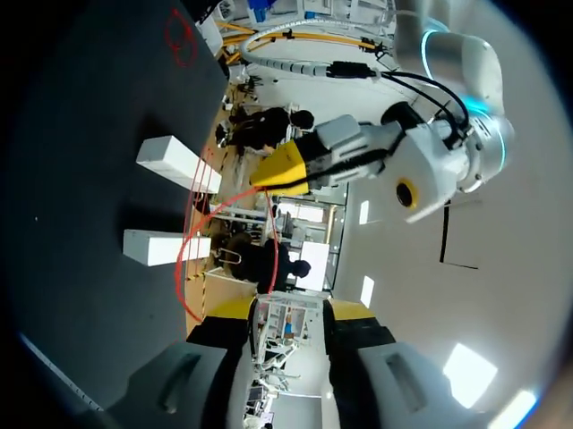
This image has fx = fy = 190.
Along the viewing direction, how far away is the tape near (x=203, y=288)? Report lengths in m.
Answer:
2.14
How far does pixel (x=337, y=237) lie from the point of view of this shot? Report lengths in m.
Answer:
6.28
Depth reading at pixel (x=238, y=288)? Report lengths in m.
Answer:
3.57
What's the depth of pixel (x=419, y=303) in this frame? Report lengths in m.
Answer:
1.72
